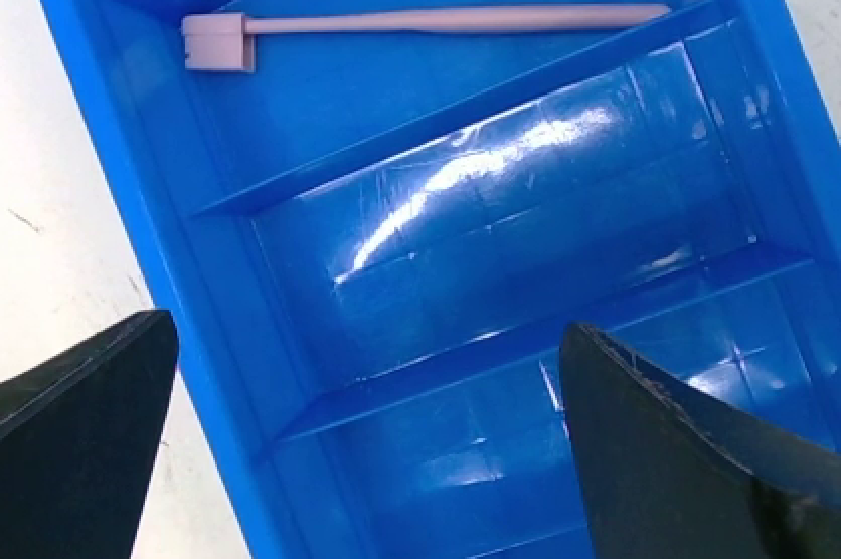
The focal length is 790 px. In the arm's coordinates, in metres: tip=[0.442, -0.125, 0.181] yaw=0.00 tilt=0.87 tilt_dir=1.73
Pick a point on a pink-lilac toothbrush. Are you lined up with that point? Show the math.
Pink-lilac toothbrush: at (435, 21)
Where the gripper would land if lowered vertically: (460, 275)
Error right in the picture ~ -0.008 m
Error up in the picture ~ 0.094 m
Picture right, in the arm's axes = (cos(yaw), sin(yaw)) = (cos(0.00), sin(0.00)) = (1.000, 0.000)
Picture up, in the arm's axes = (-sin(yaw), cos(yaw)) = (0.000, 1.000)
Move = error right * picture right + error up * picture up = -0.008 * (1.000, 0.000) + 0.094 * (0.000, 1.000) = (-0.008, 0.094) m
New position = tip + move = (0.442, -0.125) + (-0.008, 0.094) = (0.434, -0.031) m
Length of the move = sqrt((-0.008)**2 + 0.094**2) = 0.094 m
Lined up (within 0.02 m)? 0.094 >= 0.02, so no
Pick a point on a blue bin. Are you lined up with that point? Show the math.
Blue bin: at (556, 216)
Where the gripper would land if lowered vertically: (460, 275)
Error right in the picture ~ 0.036 m
Error up in the picture ~ 0.023 m
Picture right, in the arm's axes = (cos(yaw), sin(yaw)) = (cos(0.00), sin(0.00)) = (1.000, 0.000)
Picture up, in the arm's axes = (-sin(yaw), cos(yaw)) = (0.000, 1.000)
Move = error right * picture right + error up * picture up = 0.036 * (1.000, 0.000) + 0.023 * (0.000, 1.000) = (0.036, 0.023) m
New position = tip + move = (0.442, -0.125) + (0.036, 0.023) = (0.478, -0.102) m
Length of the move = sqrt(0.036**2 + 0.023**2) = 0.043 m
Lined up (within 0.02 m)? 0.043 >= 0.02, so no
